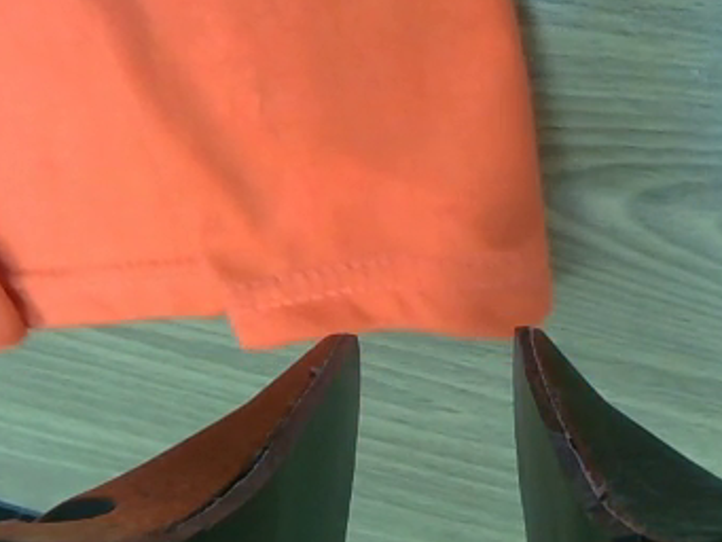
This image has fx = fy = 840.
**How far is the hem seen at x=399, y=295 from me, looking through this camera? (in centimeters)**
~18.4 cm

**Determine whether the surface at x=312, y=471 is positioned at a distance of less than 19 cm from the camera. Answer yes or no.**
yes

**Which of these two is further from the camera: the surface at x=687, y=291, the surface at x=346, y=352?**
the surface at x=687, y=291

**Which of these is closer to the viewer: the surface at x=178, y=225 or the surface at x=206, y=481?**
the surface at x=206, y=481

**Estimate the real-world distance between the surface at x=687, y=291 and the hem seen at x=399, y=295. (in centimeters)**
~6.3 cm

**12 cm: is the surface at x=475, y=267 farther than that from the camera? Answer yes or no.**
yes

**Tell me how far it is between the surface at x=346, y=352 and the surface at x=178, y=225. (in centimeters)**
~7.6 cm

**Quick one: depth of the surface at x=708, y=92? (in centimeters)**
~15.0 cm

